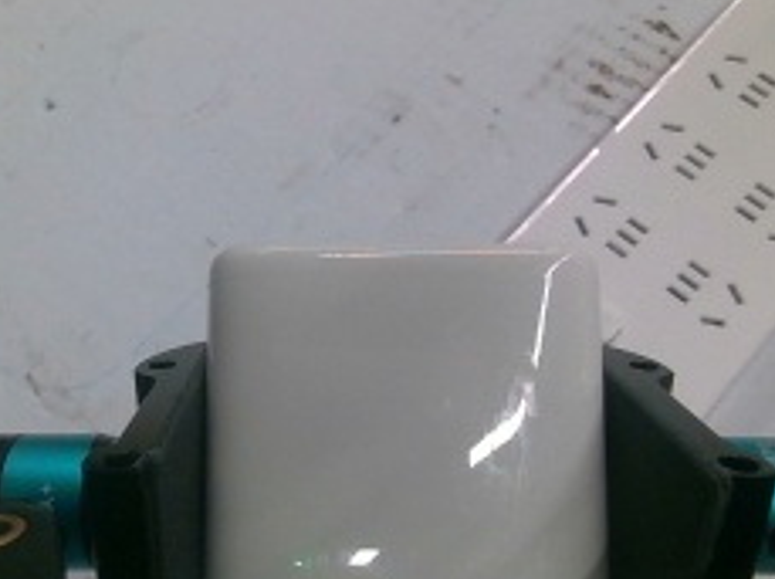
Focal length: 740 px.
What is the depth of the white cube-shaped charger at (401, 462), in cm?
9.1
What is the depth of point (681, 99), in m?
0.271
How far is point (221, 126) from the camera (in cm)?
30.8
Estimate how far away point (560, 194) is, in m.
0.260
